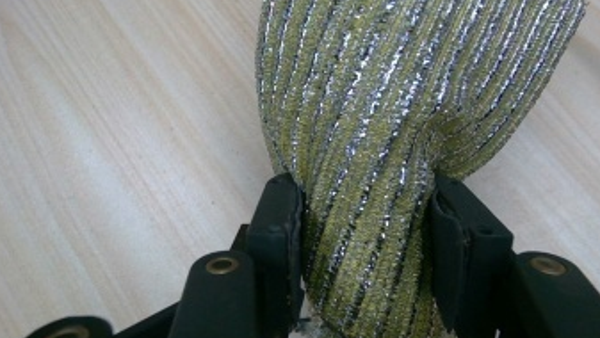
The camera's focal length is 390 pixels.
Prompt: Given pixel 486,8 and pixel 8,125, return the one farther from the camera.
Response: Pixel 8,125.

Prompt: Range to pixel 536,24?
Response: Around 8.5 cm.

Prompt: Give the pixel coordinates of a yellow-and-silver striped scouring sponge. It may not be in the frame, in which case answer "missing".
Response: 396,100

